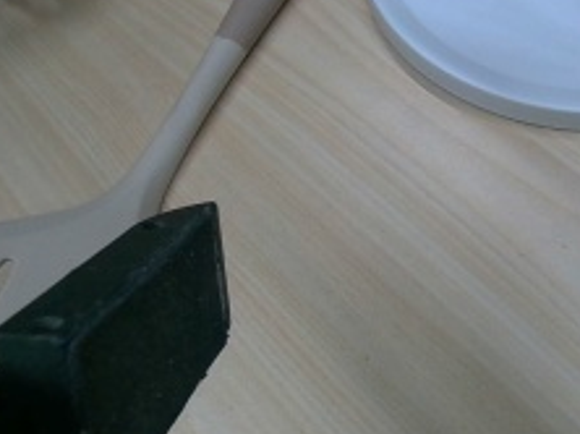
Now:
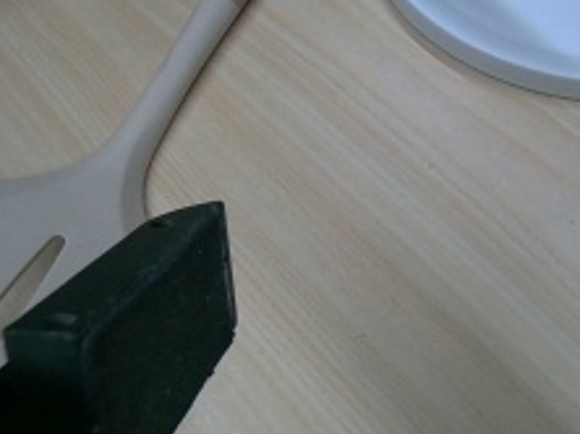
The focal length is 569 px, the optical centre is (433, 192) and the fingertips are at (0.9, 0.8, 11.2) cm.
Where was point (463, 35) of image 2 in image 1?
[456, 71]
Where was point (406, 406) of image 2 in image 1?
[408, 426]
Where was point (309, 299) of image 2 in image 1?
[315, 324]
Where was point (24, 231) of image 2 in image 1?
[47, 264]
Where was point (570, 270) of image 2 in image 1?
[563, 292]
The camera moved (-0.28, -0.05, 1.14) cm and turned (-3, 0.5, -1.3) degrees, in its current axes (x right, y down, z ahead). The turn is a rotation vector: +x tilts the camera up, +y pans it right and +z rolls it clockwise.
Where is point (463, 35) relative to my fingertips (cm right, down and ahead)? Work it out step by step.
Same point in image 1: (456, 71)
Lens distortion: small
Corrected for the turn = (456, 71) rotated by (3, -0.5, 1.3) degrees = (454, 40)
Parallax in x = 454 - 463 = -9 px, too small to triangulate
Depth by eye ≈ 22.1 cm
Right of the camera = (x - centre x) * depth / focal length = (463 - 433) * 22.1 / 569 = 1.2 cm
Down from the camera = (y - centre y) * depth / focal length = (35 - 192) * 22.1 / 569 = -6.1 cm
From the fingertips = (right, down, depth) - fingertips = (1.2, -6.1, 22.1) - (0.9, 0.8, 11.2) = (0.3, -6.9, 10.9) cm
Between the fingers? no
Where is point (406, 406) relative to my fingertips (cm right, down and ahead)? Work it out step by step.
Same point in image 1: (408, 426)
Lens distortion: small, but the point shifts too little to triangulate reliably
Depth by eye ≈ 17.8 cm
Right of the camera = (x - centre x) * depth / focal length = (406 - 433) * 17.8 / 569 = -0.8 cm
Down from the camera = (y - centre y) * depth / focal length = (406 - 192) * 17.8 / 569 = 6.7 cm
From the fingertips = (right, down, depth) - fingertips = (-0.8, 6.7, 17.8) - (0.9, 0.8, 11.2) = (-1.7, 5.9, 6.6) cm
Between the fingers? no
